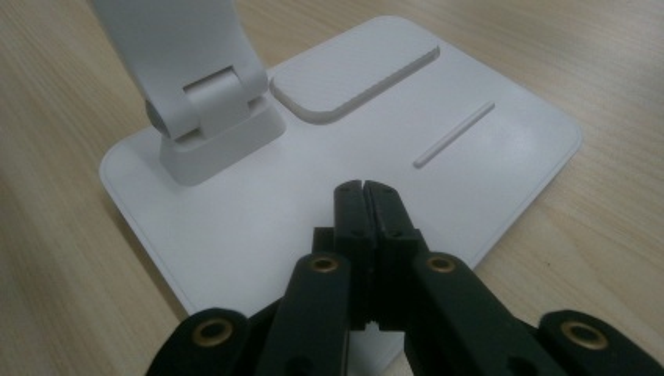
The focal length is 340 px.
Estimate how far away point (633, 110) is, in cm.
17.9
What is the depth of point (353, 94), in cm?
14.7
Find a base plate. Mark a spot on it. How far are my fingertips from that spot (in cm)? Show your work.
Where the fingertips would meet: at (358, 208), depth ≈ 11.2 cm
Base plate: at (224, 231), depth ≈ 11.3 cm
Forward = object depth - fingertip depth = 11.3 - 11.2 = 0.1 cm
Right of the fingertips ≈ -4.4 cm
Down from the fingertips ≈ 0.8 cm
Straight-line distance = sqrt(forward^2 + right^2 + down^2) = sqrt(0.1^2 + (-4.4)^2 + 0.8^2) = 4.5 cm
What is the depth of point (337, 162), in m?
0.131
